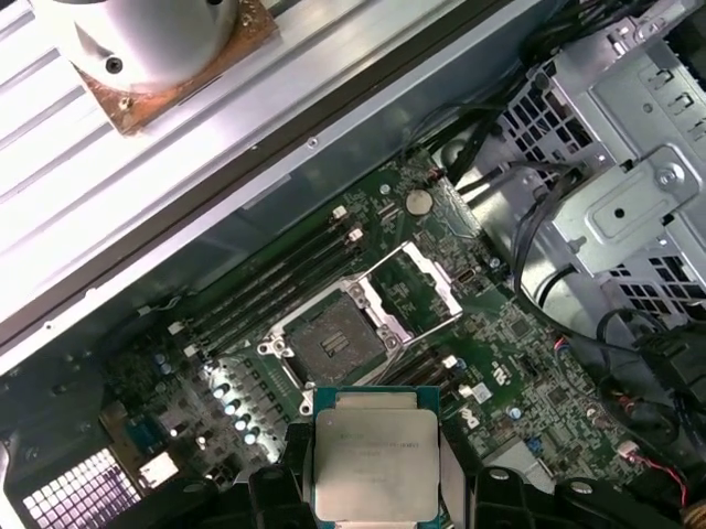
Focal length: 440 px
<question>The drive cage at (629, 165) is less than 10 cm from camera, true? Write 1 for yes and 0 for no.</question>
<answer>0</answer>
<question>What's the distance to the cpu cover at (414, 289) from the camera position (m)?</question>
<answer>about 0.33 m</answer>
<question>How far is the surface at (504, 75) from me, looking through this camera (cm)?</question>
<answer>about 33 cm</answer>
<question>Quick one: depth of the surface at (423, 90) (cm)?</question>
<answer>about 23 cm</answer>
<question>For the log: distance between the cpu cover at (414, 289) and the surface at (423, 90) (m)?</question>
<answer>about 0.15 m</answer>
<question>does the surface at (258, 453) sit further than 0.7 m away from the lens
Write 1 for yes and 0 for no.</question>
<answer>0</answer>
